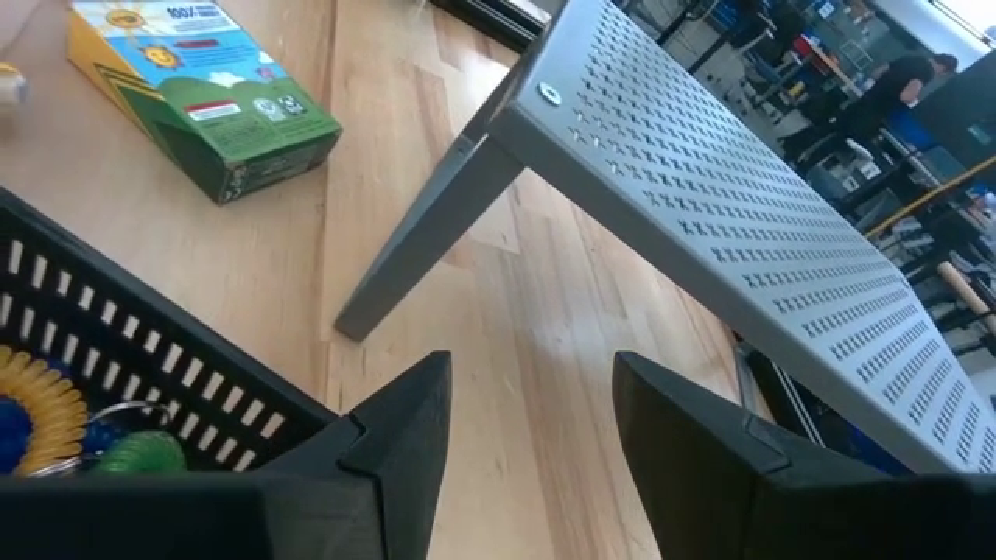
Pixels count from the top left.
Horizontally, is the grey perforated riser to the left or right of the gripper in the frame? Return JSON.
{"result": "right"}
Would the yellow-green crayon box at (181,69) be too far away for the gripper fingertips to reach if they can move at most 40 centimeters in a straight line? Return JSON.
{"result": false}
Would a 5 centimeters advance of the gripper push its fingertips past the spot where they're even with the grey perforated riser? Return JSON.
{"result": false}
